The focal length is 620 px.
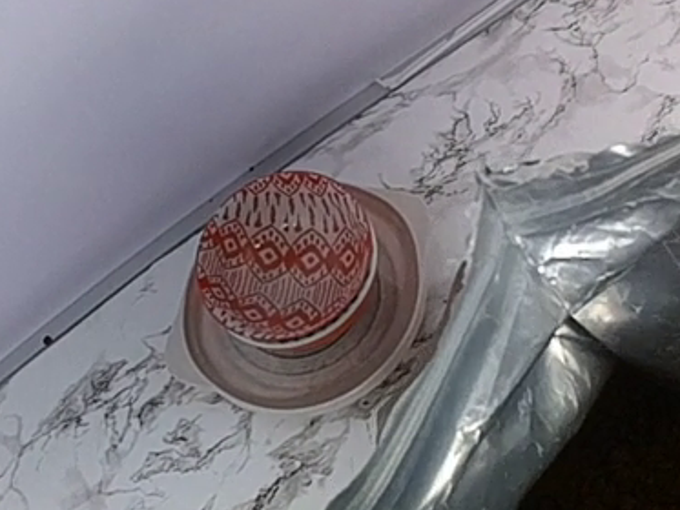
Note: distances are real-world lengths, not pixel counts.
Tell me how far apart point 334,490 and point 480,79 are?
35.8cm

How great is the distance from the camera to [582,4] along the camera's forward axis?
52.7 cm

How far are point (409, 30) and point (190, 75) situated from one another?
0.701 ft

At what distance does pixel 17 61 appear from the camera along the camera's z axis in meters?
0.37

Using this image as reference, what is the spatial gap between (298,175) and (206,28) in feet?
0.46

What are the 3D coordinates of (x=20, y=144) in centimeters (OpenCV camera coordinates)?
(-23.8, -8.2, 41.3)

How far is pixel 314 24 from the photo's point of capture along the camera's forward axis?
487mm

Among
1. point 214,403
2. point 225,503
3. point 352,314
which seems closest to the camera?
point 352,314

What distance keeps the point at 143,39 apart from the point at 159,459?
0.31 metres

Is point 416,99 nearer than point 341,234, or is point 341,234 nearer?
point 341,234

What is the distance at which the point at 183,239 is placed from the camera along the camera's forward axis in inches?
21.02

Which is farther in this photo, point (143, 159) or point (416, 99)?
point (416, 99)

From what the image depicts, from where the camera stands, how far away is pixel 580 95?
479mm

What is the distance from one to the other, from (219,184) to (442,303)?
24.0 centimetres

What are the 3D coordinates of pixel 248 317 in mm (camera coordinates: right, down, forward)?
(-61, 42, 407)

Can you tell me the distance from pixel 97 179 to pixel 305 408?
0.25 m

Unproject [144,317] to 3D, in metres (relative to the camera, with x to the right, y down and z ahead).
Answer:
(-0.163, 0.053, 0.498)

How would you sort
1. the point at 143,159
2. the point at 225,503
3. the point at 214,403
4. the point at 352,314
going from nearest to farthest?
the point at 352,314, the point at 225,503, the point at 214,403, the point at 143,159

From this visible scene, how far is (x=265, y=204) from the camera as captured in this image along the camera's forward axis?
0.43m

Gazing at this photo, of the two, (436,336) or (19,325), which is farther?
(19,325)

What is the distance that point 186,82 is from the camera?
0.46m

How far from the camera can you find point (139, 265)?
53.4cm

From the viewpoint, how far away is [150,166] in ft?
1.63
